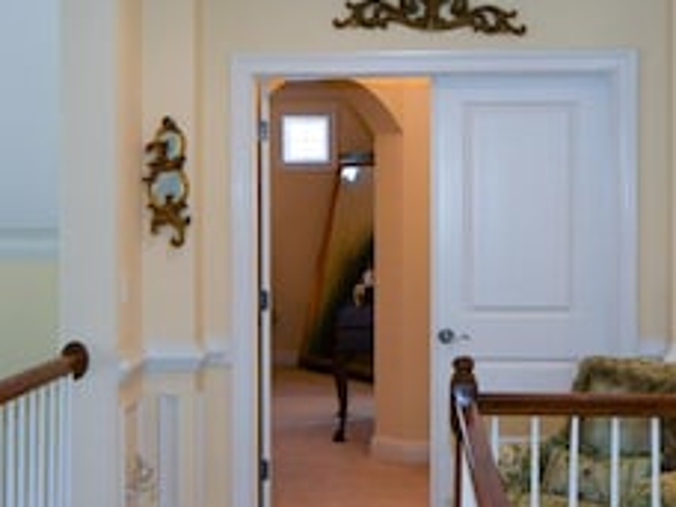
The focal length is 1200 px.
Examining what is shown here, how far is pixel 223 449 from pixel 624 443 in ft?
5.30

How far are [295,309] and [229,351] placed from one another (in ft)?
18.8

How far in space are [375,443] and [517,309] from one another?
225 centimetres

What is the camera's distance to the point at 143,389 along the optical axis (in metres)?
4.64

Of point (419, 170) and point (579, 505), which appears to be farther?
point (419, 170)

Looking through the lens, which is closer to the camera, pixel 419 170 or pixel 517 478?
pixel 517 478

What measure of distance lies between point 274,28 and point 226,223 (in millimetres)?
808

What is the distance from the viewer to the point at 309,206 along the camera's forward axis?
33.7 ft

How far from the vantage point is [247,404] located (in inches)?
192

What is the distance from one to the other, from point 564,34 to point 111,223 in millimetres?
1920

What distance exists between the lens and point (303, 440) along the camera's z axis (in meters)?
7.47

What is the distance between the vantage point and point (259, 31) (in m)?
4.77

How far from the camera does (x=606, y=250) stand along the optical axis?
4821mm

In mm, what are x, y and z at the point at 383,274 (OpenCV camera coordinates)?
(260, 111, 6741)

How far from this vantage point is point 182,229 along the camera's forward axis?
4634 mm

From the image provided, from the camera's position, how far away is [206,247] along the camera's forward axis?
4802 millimetres

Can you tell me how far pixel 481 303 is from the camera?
491 cm

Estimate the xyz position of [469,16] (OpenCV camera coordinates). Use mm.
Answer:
(526, -945, 4711)

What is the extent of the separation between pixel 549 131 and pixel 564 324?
0.78 metres

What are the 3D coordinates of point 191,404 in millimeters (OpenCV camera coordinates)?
(-569, 583, 4721)
